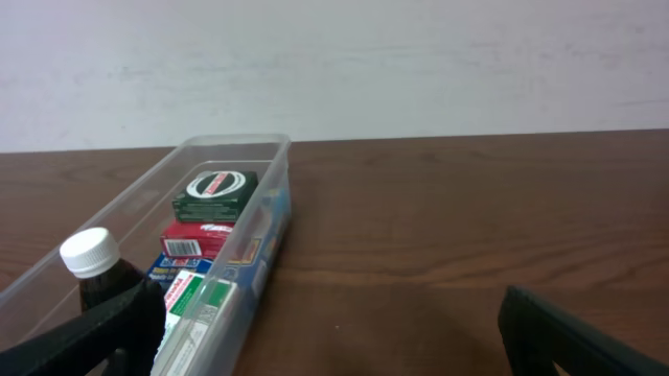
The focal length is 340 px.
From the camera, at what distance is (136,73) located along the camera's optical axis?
588 millimetres

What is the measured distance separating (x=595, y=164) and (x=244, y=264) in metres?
0.501

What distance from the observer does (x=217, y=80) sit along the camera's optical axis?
1.899ft

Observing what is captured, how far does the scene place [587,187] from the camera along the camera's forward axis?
43.1 centimetres

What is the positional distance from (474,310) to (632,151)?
42.3 cm

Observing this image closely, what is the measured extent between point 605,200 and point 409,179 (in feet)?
0.770

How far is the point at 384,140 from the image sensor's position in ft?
1.967

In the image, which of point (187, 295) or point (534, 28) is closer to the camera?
point (187, 295)

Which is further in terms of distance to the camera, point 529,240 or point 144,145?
point 144,145

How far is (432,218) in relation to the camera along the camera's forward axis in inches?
15.68

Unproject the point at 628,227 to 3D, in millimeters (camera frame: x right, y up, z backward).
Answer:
(319, -44, -360)

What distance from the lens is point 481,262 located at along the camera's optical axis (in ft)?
1.086

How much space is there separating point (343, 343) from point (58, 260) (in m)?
0.217

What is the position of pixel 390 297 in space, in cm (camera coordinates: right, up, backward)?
(5.3, -9.9, -30.4)

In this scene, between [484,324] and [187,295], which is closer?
[187,295]

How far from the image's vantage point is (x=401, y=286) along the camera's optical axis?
1.029ft

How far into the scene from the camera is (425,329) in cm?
27.3

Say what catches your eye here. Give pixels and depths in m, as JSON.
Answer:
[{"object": "barcode", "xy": [184, 248], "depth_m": 0.307}, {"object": "white cap", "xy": [89, 251], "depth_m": 0.210}]
